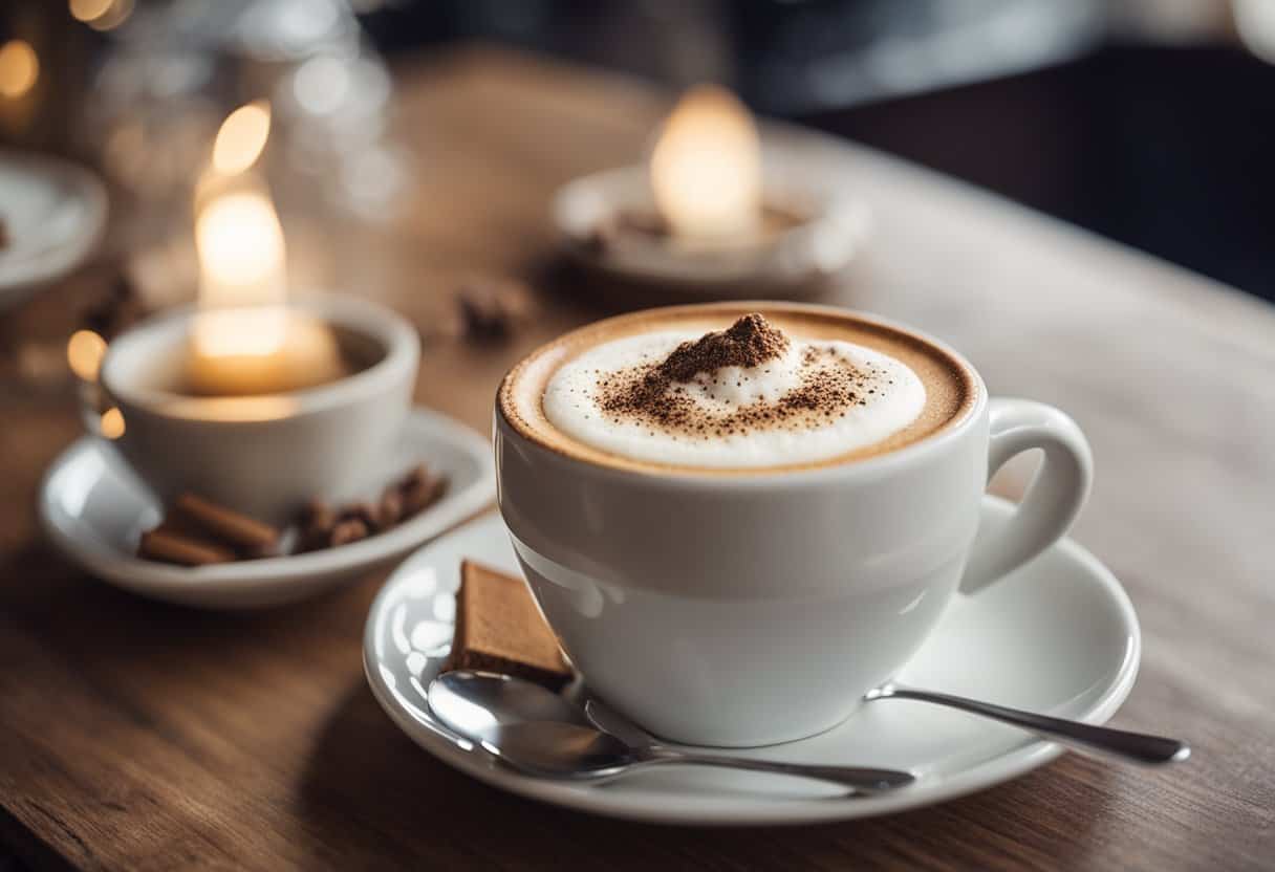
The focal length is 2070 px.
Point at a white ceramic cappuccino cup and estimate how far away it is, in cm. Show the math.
Location: (775, 564)
Edge pixels: (546, 610), (1086, 493)
Apparent size = √((1086 − 546)² + (610 − 493)²) = 553 px
Actual size ≈ 11.0 cm
Depth = focal length × actual size / apparent size = 2070 × 11.0 / 553 = 41.2 cm
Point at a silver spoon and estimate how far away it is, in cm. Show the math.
Location: (962, 702)
Edge pixels: (584, 707), (1186, 743)
Apparent size = √((1186 − 584)² + (743 − 707)²) = 603 px
Actual size ≈ 11.6 cm
Depth = focal length × actual size / apparent size = 2070 × 11.6 / 603 = 39.8 cm
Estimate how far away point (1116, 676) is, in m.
0.42
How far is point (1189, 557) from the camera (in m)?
0.52
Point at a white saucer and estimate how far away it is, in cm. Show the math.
Location: (950, 753)
Edge pixels: (376, 695), (1128, 689)
Apparent size = √((1128 − 376)² + (695 − 689)²) = 752 px
Actual size ≈ 15.8 cm
Depth = focal length × actual size / apparent size = 2070 × 15.8 / 752 = 43.5 cm
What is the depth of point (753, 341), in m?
0.44
